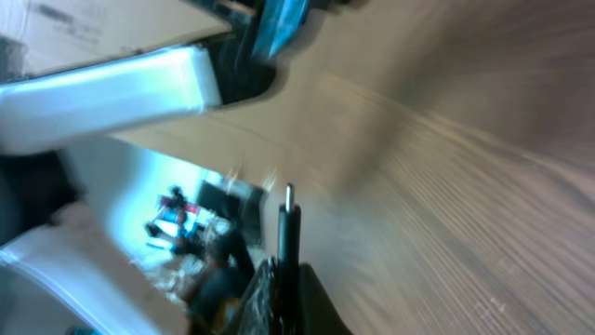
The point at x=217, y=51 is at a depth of 24.4 cm.
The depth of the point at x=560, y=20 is 19.4 cm.
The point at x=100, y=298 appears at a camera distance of 29.1 cm.
